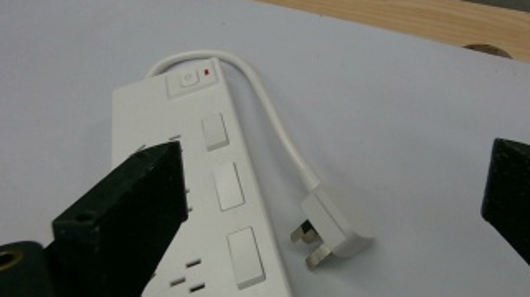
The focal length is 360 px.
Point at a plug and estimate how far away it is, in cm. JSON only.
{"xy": [335, 226], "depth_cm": 17.4}
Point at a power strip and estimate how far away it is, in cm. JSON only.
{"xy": [217, 287], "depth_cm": 17.2}
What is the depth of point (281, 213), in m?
0.220
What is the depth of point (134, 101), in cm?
26.3
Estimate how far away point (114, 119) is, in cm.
25.4
